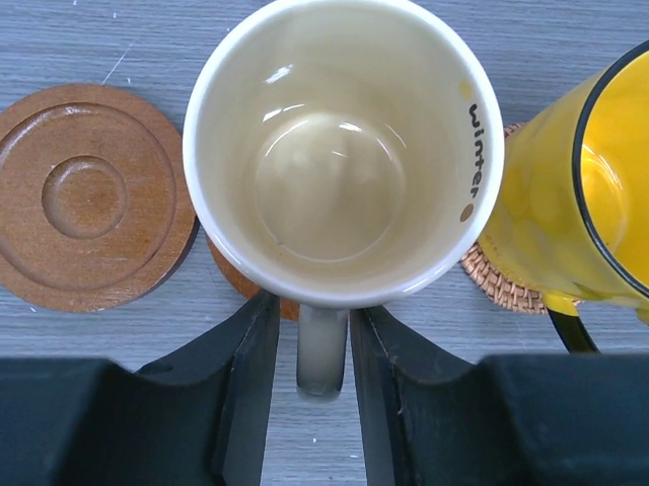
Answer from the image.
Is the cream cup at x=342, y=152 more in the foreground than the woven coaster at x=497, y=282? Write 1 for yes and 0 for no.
1
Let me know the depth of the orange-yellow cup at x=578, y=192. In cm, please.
It's 11.5 centimeters away.
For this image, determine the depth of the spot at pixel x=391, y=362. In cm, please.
Roughly 7.5 centimeters.
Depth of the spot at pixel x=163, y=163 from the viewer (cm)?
19.2 centimeters from the camera.
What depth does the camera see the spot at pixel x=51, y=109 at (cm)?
It's about 18.8 centimeters away.
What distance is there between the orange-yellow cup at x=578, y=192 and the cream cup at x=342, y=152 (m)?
I get 0.079 meters.
